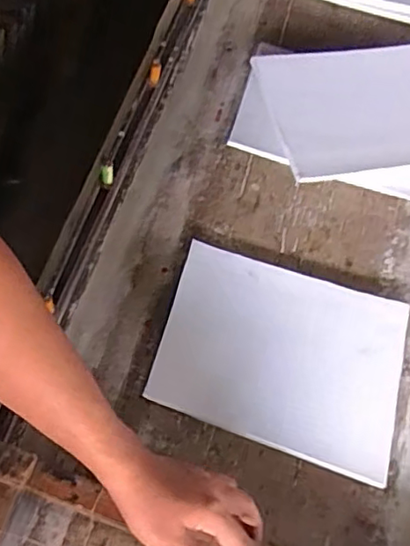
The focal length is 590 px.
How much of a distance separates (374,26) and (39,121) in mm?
1019

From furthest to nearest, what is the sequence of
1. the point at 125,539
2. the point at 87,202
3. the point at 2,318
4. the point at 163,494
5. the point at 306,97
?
the point at 306,97, the point at 87,202, the point at 125,539, the point at 163,494, the point at 2,318

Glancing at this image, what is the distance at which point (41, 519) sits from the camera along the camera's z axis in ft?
1.895

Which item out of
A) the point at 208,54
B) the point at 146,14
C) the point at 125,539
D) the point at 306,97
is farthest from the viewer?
the point at 146,14

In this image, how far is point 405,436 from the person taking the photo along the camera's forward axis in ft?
2.233

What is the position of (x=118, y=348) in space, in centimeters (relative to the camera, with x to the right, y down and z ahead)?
(-10.1, 8.6, 67.6)

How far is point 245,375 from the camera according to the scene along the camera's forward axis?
2.230 feet

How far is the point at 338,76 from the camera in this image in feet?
2.817

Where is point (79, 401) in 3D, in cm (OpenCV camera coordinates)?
(-10.3, 10.3, 47.4)

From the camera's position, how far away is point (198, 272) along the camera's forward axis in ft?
2.366

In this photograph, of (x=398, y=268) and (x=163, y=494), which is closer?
(x=163, y=494)

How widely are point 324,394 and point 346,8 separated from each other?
2.113ft

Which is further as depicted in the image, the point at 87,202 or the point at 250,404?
the point at 87,202

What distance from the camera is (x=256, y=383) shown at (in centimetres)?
67.6

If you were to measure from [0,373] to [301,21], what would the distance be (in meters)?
0.773

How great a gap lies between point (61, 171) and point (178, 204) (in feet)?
3.312

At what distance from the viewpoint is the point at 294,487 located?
0.638 meters

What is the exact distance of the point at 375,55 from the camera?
0.889m

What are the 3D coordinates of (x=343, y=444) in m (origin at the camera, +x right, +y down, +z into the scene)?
(0.143, 0.180, 0.654)

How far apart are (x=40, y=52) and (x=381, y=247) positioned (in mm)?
1232

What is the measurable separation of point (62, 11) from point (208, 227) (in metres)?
1.127

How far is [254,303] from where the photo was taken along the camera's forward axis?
28.02 inches

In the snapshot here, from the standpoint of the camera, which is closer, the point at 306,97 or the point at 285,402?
the point at 285,402
